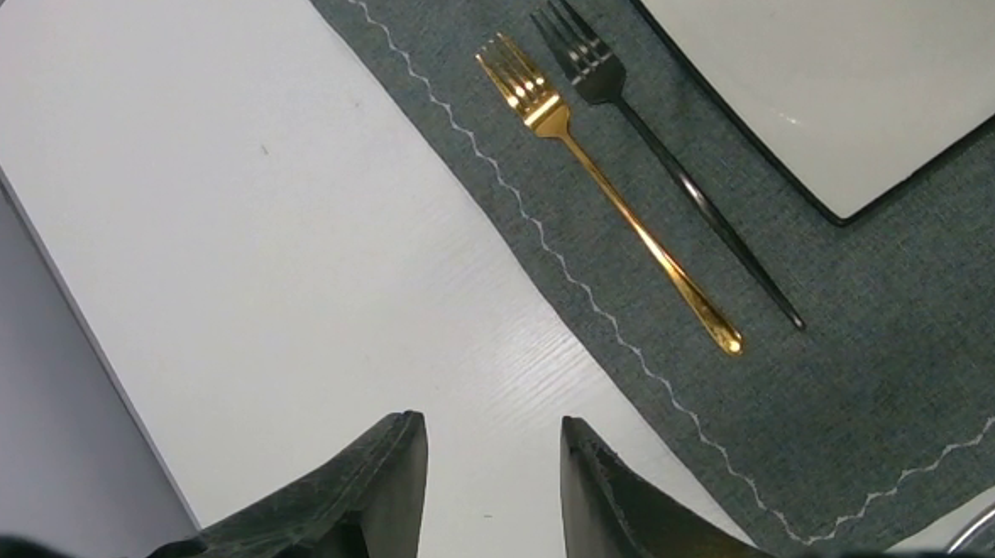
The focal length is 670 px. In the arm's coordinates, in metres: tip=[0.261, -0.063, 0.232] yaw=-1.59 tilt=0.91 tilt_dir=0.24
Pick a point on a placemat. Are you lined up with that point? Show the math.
Placemat: pixel (853, 430)
Where the gripper would land if lowered straight down: (634, 373)
Error right in the picture ≈ 0.109 m
Error up in the picture ≈ -0.026 m
Picture right, in the arm's axes = (cos(yaw), sin(yaw)) = (cos(-1.59), sin(-1.59)) = (-0.019, -1.000)
Picture up, in the arm's axes = (-sin(yaw), cos(yaw)) = (1.000, -0.019)
Move = error right * picture right + error up * picture up = 0.109 * (-0.019, -1.000) + (-0.026) * (1.000, -0.019) = (-0.028, -0.109) m
Goal = tip + move = (0.261, -0.063) + (-0.028, -0.109) = (0.233, -0.172) m
Distance to move = sqrt((-0.028)^2 + (-0.109)^2) = 0.113 m
Lined up (within 0.02 m)? 0.113 >= 0.02, so no
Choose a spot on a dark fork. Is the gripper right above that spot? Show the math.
Dark fork: pixel (582, 54)
Where the gripper would land if lowered straight down: (634, 373)
Error right in the picture ≈ -0.028 m
Error up in the picture ≈ 0.171 m
Picture right, in the arm's axes = (cos(yaw), sin(yaw)) = (cos(-1.59), sin(-1.59)) = (-0.019, -1.000)
Picture up, in the arm's axes = (-sin(yaw), cos(yaw)) = (1.000, -0.019)
Move = error right * picture right + error up * picture up = -0.028 * (-0.019, -1.000) + 0.171 * (1.000, -0.019) = (0.172, 0.025) m
Goal = tip + move = (0.261, -0.063) + (0.172, 0.025) = (0.433, -0.038) m
Distance to move = sqrt(0.172^2 + 0.025^2) = 0.174 m
Lined up (within 0.02 m)? 0.174 >= 0.02, so no
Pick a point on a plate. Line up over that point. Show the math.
Plate: pixel (858, 54)
Where the gripper would land if lowered straight down: (634, 373)
Error right in the picture ≈ 0.105 m
Error up in the picture ≈ 0.153 m
Picture right, in the arm's axes = (cos(yaw), sin(yaw)) = (cos(-1.59), sin(-1.59)) = (-0.019, -1.000)
Picture up, in the arm's axes = (-sin(yaw), cos(yaw)) = (1.000, -0.019)
Move = error right * picture right + error up * picture up = 0.105 * (-0.019, -1.000) + 0.153 * (1.000, -0.019) = (0.151, -0.108) m
Goal = tip + move = (0.261, -0.063) + (0.151, -0.108) = (0.412, -0.171) m
Distance to move = sqrt(0.151^2 + (-0.108)^2) = 0.186 m
Lined up already (within 0.02 m)? 0.186 >= 0.02, so no
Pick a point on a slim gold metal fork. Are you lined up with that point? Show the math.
Slim gold metal fork: pixel (515, 75)
Where the gripper would land if lowered straight down: (634, 373)
Error right in the picture ≈ -0.066 m
Error up in the picture ≈ 0.165 m
Picture right, in the arm's axes = (cos(yaw), sin(yaw)) = (cos(-1.59), sin(-1.59)) = (-0.019, -1.000)
Picture up, in the arm's axes = (-sin(yaw), cos(yaw)) = (1.000, -0.019)
Move = error right * picture right + error up * picture up = -0.066 * (-0.019, -1.000) + 0.165 * (1.000, -0.019) = (0.166, 0.063) m
Goal = tip + move = (0.261, -0.063) + (0.166, 0.063) = (0.427, 0.000) m
Distance to move = sqrt(0.166^2 + 0.063^2) = 0.178 m
Lined up (within 0.02 m)? 0.178 >= 0.02, so no
